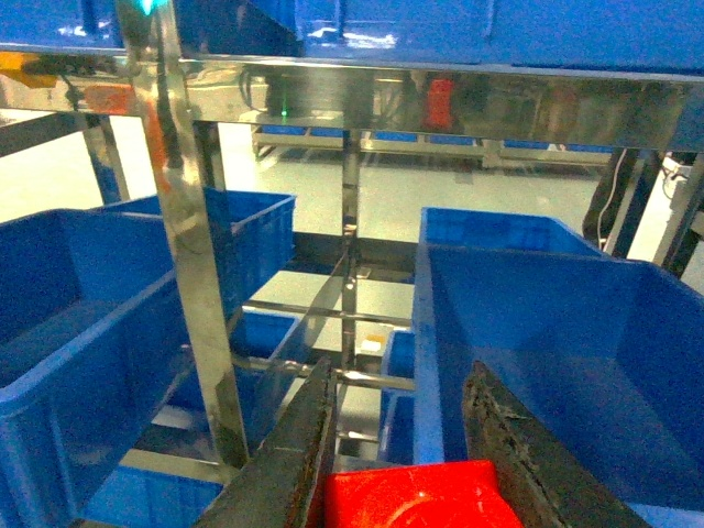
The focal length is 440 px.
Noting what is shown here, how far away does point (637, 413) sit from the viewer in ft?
1.929

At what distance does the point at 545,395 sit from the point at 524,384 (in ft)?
0.107

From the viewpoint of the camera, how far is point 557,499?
2.44 inches

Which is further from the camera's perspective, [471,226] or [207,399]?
[471,226]

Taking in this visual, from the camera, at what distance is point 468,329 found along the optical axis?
72.1 cm

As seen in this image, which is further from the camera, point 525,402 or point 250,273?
point 250,273

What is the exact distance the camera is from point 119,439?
474mm

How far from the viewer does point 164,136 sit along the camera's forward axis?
0.301 m

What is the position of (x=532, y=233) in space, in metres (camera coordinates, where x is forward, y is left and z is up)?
(1.085, -0.439, 0.100)

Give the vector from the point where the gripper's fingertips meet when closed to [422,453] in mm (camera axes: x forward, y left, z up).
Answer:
(179, -34, -93)

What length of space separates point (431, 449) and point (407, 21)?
0.287 m

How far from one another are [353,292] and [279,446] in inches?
43.11

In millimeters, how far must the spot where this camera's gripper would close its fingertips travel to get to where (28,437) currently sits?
379

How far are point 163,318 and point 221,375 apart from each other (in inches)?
6.30

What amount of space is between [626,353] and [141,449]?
695mm

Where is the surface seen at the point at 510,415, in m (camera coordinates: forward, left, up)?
(0.077, -0.027, -0.025)

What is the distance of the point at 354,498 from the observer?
0.074 metres

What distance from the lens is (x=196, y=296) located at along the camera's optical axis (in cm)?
36.9

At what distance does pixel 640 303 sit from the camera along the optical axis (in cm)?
65.2

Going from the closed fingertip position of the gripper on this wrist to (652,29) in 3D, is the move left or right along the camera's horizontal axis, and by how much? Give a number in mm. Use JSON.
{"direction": "right", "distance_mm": 180}

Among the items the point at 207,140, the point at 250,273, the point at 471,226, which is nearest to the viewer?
the point at 207,140

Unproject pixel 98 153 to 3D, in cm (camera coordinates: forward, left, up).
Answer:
(112.7, 66.5, 31.2)

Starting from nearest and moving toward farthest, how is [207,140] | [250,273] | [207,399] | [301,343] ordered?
[207,140] → [207,399] → [301,343] → [250,273]

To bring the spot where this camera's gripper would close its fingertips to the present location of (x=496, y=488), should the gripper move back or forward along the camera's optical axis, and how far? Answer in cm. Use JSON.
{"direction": "back", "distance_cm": 2.2}

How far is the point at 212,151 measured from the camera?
0.325 meters

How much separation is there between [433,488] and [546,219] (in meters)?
1.106
